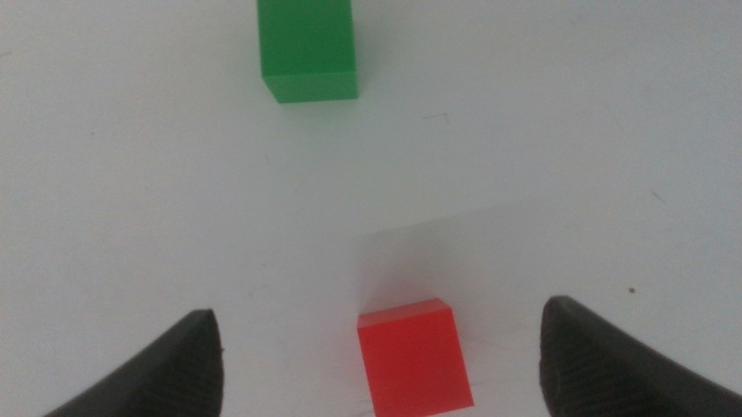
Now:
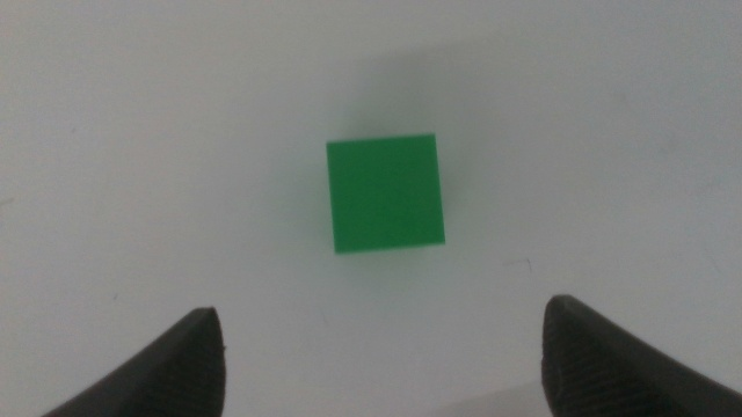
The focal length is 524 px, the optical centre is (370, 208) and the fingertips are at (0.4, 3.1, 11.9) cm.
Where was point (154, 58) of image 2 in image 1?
out of view
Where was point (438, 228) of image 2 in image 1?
[350, 62]
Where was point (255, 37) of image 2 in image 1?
out of view
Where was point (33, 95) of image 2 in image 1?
out of view
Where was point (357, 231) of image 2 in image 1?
[280, 57]
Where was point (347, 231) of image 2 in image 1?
[271, 55]
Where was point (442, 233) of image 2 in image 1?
[354, 68]
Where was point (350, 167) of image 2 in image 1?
[275, 11]
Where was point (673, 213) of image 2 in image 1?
[578, 76]
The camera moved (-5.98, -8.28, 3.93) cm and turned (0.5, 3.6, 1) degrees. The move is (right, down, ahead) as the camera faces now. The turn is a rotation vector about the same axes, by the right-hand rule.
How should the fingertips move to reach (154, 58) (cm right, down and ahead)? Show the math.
Match in image 1: out of view, so can't triangulate
Depth ~ 27.9 cm
Right of the camera = (x - centre x) * depth / focal length = (154 - 370) * 27.9 / 524 = -11.5 cm
Down from the camera = (y - centre y) * depth / focal length = (58 - 208) * 27.9 / 524 = -8.0 cm
From the fingertips = (right, down, depth) - fingertips = (-11.5, -8.0, 27.9) - (0.4, 3.1, 11.9) = (-11.9, -11.1, 16.0) cm
Between the fingers? no
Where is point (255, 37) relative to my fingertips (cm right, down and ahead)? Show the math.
Match in image 1: out of view, so can't triangulate
Depth ~ 28.3 cm
Right of the camera = (x - centre x) * depth / focal length = (255 - 370) * 28.3 / 524 = -6.2 cm
Down from the camera = (y - centre y) * depth / focal length = (37 - 208) * 28.3 / 524 = -9.2 cm
From the fingertips = (right, down, depth) - fingertips = (-6.2, -9.2, 28.3) - (0.4, 3.1, 11.9) = (-6.6, -12.3, 16.4) cm
Between the fingers? no
